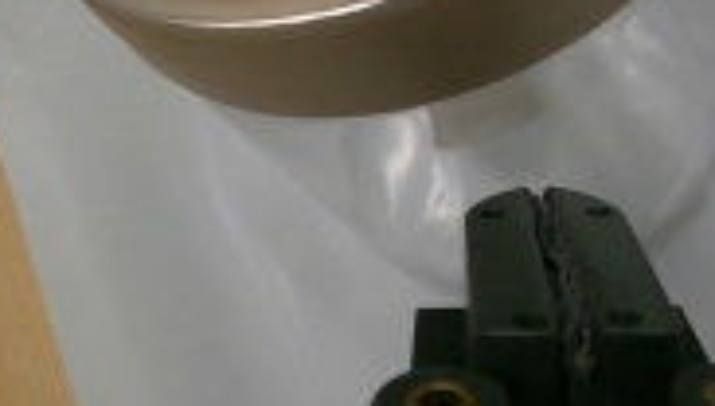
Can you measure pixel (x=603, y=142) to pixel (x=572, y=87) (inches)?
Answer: 0.5 in
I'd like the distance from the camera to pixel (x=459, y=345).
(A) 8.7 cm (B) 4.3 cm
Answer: A
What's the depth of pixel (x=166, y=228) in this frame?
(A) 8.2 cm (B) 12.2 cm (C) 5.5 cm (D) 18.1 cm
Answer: D
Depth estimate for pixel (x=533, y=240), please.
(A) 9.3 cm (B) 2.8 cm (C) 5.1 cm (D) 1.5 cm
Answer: A
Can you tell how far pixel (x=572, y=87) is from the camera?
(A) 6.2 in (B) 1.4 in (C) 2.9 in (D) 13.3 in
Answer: A
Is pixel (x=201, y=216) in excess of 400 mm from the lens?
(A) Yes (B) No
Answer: B
